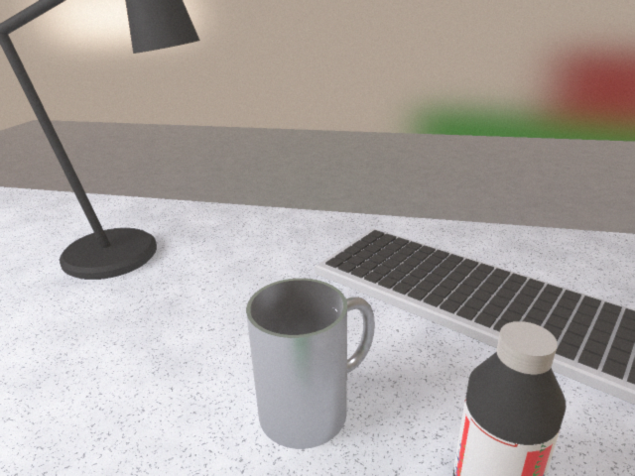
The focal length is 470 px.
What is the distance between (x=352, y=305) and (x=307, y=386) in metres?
0.073

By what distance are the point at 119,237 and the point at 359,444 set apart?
0.449m

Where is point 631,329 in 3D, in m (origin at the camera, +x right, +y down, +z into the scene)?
(0.302, 0.088, 0.452)

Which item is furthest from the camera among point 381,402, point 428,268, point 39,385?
point 428,268

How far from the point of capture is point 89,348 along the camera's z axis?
1.548ft

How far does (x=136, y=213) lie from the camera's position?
76.4cm

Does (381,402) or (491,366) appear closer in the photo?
(491,366)

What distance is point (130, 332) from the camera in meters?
0.493

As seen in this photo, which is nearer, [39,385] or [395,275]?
[39,385]

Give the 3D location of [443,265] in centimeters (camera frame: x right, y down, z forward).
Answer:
(15.1, 3.3, 56.4)

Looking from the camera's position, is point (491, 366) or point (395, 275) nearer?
point (491, 366)

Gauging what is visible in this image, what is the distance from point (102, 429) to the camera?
38.2cm

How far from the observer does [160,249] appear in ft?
2.145

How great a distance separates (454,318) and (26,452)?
0.392 m

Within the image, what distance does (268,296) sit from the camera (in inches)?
14.55

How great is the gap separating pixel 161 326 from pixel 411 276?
0.283 meters

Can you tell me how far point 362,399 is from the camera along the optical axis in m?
0.404

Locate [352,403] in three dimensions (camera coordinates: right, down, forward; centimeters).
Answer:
(3.0, 14.1, 40.1)

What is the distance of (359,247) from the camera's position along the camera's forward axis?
61.0 cm

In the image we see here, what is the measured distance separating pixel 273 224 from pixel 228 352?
287mm

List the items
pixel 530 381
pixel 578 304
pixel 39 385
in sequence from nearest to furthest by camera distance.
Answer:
1. pixel 530 381
2. pixel 39 385
3. pixel 578 304

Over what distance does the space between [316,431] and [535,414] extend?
0.162 metres

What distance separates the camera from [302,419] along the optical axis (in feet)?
1.138
